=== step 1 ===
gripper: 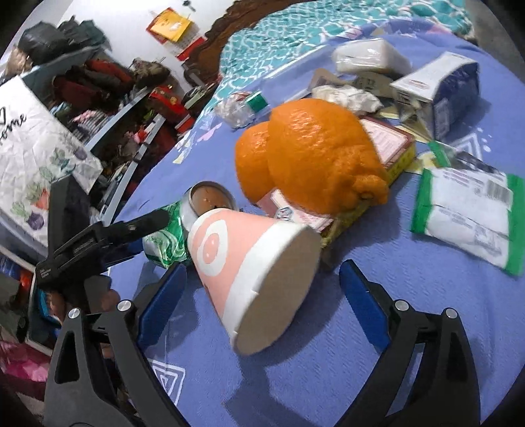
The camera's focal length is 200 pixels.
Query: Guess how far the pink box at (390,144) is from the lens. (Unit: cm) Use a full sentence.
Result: From the lens, the pink box at (390,144) is about 11.5 centimetres away.
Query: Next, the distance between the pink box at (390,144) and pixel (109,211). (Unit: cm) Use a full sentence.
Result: Between the pink box at (390,144) and pixel (109,211), the distance is 125.6 centimetres.
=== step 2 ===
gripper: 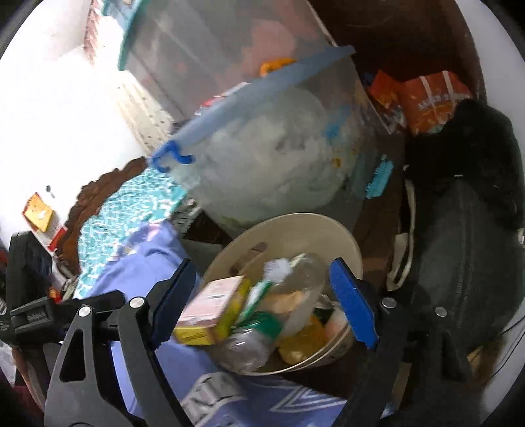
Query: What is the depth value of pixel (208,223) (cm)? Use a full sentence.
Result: Pixel (208,223) appears at a camera distance of 64.6 centimetres.
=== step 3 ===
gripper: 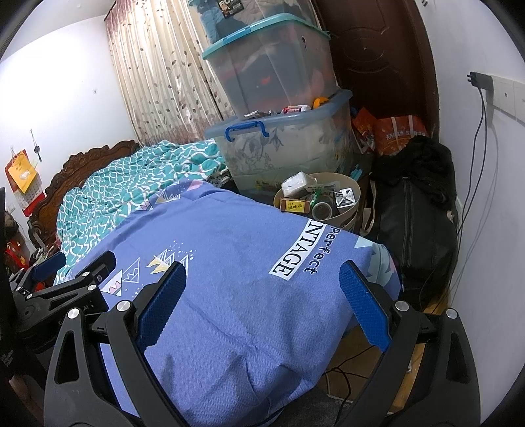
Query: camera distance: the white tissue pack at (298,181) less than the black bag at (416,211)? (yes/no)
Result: Yes.
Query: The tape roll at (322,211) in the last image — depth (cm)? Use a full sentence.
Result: The tape roll at (322,211) in the last image is at a depth of 40.2 centimetres.
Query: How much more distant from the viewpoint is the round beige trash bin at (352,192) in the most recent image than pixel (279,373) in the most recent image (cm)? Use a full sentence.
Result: The range offset of the round beige trash bin at (352,192) in the most recent image beyond pixel (279,373) in the most recent image is 24.9 centimetres.
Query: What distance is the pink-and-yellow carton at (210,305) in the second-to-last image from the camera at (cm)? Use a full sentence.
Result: Along the camera's viewing axis, the pink-and-yellow carton at (210,305) in the second-to-last image is 19.1 centimetres out.
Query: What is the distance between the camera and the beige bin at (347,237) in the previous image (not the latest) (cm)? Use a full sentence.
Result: In camera coordinates, the beige bin at (347,237) in the previous image (not the latest) has a depth of 20.0 centimetres.
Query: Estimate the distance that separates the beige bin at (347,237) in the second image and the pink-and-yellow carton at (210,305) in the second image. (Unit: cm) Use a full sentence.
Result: The distance from the beige bin at (347,237) in the second image to the pink-and-yellow carton at (210,305) in the second image is 16.2 centimetres.
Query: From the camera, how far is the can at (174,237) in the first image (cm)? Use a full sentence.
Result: The camera is separated from the can at (174,237) in the first image by 17.1 centimetres.
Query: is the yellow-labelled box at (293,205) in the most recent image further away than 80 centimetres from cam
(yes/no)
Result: No.
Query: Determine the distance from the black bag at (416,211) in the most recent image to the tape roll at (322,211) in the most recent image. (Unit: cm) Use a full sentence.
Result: The black bag at (416,211) in the most recent image and the tape roll at (322,211) in the most recent image are 45.2 centimetres apart.
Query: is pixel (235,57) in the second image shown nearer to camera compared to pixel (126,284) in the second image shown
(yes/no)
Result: Yes.
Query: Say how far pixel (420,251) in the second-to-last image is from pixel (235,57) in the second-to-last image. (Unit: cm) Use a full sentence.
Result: The vector from pixel (420,251) in the second-to-last image to pixel (235,57) in the second-to-last image has a length of 50.1 centimetres.
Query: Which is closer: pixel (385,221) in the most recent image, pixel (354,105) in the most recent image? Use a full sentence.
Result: Of pixel (385,221) in the most recent image and pixel (354,105) in the most recent image, the camera is closer to pixel (385,221) in the most recent image.
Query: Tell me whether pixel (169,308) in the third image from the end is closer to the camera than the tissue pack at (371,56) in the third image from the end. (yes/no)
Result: Yes.
